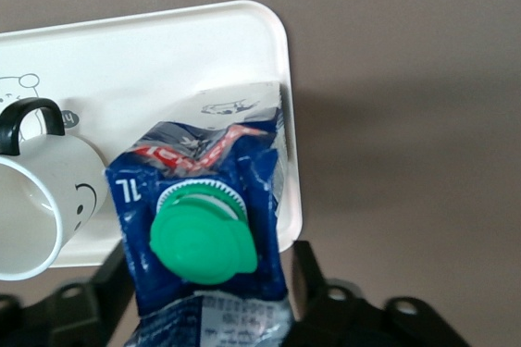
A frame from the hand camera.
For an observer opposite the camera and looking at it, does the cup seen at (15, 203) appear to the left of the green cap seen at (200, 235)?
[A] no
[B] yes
[A] no
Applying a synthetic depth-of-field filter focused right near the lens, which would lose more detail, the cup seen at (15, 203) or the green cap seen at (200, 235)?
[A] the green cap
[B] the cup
[B] the cup
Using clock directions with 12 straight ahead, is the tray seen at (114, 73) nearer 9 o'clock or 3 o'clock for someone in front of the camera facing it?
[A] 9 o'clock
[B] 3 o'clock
[B] 3 o'clock
